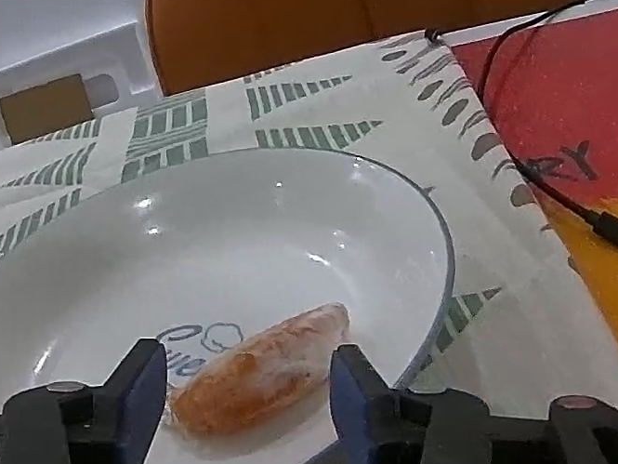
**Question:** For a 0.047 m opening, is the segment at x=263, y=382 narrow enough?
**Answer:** yes

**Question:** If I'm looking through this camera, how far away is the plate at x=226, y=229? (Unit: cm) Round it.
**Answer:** 32 cm or so.

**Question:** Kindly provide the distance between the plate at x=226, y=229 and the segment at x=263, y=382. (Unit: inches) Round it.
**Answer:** Best guess: 4 in.

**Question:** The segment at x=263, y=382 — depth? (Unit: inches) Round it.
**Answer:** 9 in or so.

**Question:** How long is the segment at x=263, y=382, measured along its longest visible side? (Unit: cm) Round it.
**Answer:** around 7 cm

